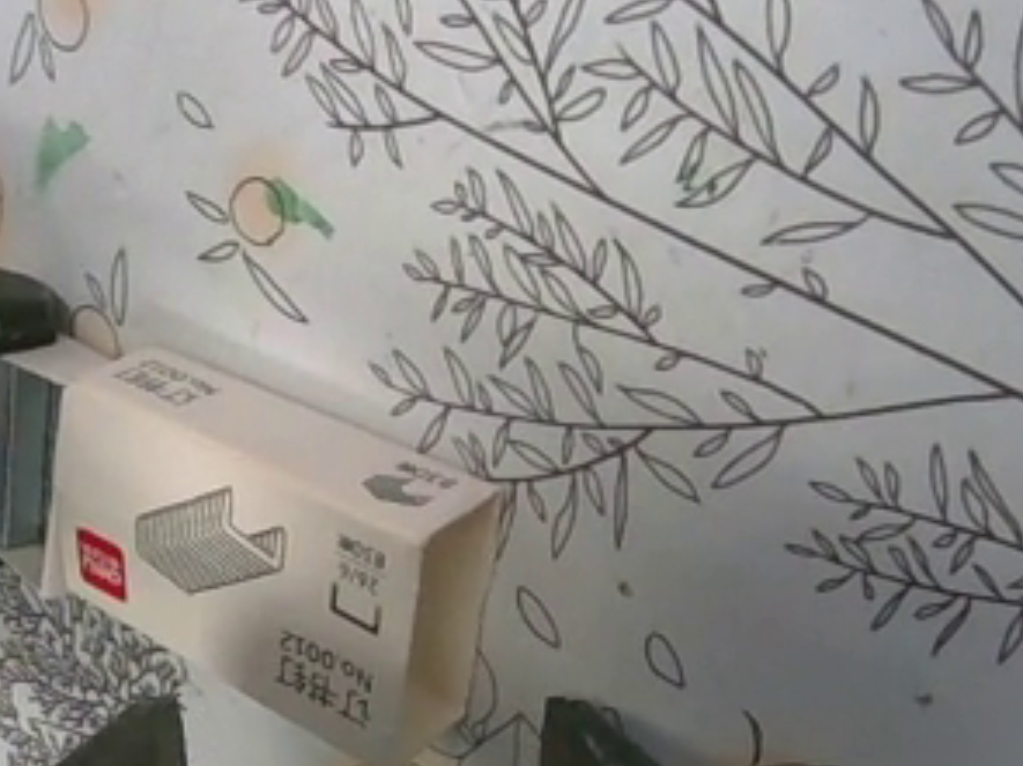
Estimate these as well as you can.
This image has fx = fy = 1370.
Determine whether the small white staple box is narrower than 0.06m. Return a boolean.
true
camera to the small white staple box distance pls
approximately 0.148m
